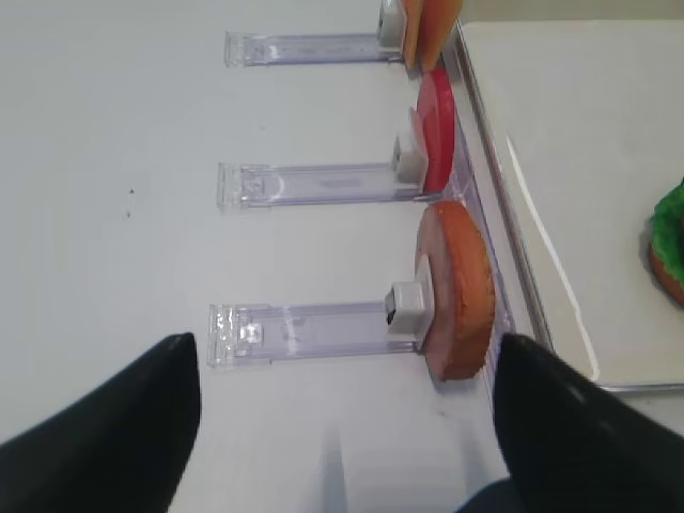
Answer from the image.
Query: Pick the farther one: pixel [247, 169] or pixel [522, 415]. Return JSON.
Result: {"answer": "pixel [247, 169]"}
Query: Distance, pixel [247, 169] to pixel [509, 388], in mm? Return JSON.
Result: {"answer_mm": 312}
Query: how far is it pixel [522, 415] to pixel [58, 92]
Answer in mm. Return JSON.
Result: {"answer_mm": 445}
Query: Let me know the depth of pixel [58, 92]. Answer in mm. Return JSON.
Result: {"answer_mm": 427}
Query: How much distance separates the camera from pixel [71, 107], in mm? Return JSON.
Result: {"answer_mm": 419}
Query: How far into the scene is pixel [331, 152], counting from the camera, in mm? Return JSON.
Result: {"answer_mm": 403}
